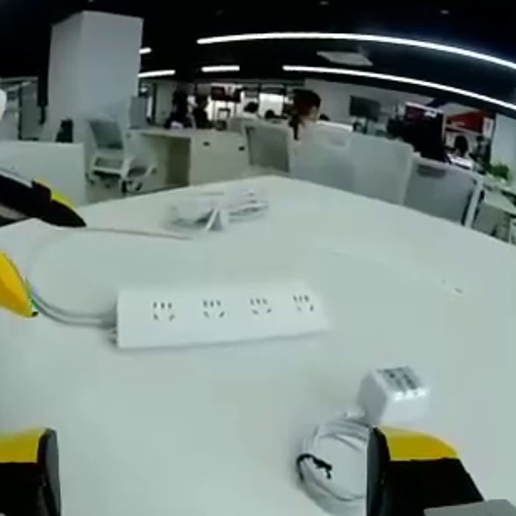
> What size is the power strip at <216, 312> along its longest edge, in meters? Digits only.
0.198
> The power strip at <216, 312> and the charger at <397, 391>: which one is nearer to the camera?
charger
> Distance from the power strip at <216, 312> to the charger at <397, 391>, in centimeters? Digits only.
17.2
